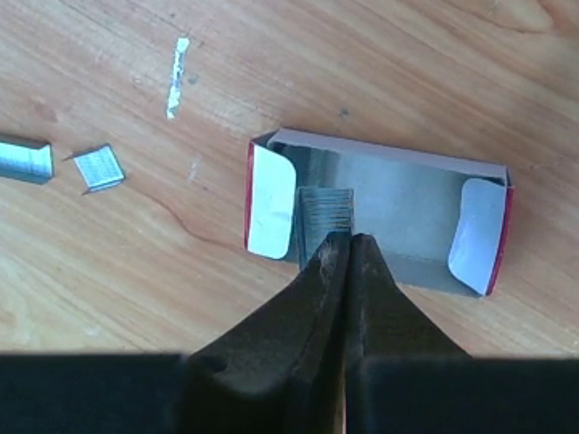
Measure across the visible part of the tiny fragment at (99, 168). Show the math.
Actual size ≈ 1.3 cm
Edges: (92, 152), (108, 189)
Apparent size = √((108 - 92)² + (189 - 152)²) = 40 px
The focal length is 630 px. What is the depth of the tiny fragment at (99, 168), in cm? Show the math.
Depth = focal length · actual size / apparent size = 630 · 1.3 / 40 = 20.5 cm
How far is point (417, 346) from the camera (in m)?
0.083
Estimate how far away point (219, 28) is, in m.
0.178
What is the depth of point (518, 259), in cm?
19.3
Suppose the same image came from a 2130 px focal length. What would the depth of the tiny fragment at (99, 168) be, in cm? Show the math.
Depth = focal length · actual size / apparent size = 2130 · 1.3 / 40 = 69.2 cm
